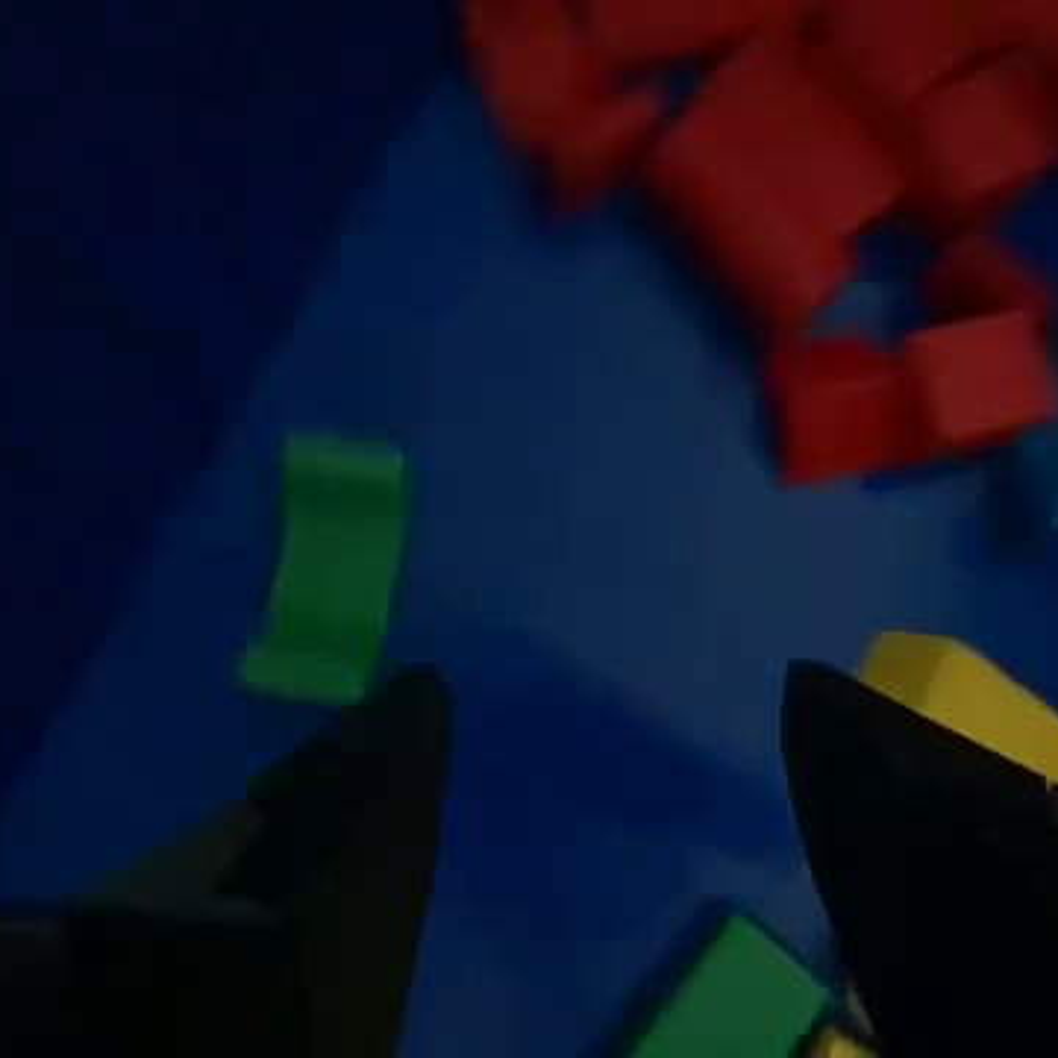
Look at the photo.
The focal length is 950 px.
For a loop over y counting down from height-1 in top-left-origin pixel coordinates, which is reached first, the green block at (310, 662) or the red block at (977, 362)?
Options: the green block | the red block
Answer:
the green block
Cropping steadily from the left border, which object starts losing pixels first: the red block at (977, 362) or the green block at (310, 662)?
Options: the red block | the green block
Answer:
the green block
Rejecting the object shown higher in the frame, which of the green block at (310, 662) or the red block at (977, 362) would be chosen?
Options: the green block | the red block
Answer:
the green block
Turning the picture a quarter turn counterclockwise, is the green block at (310, 662) then below or above the red block at (977, 362)?
Options: above | below
Answer:
below
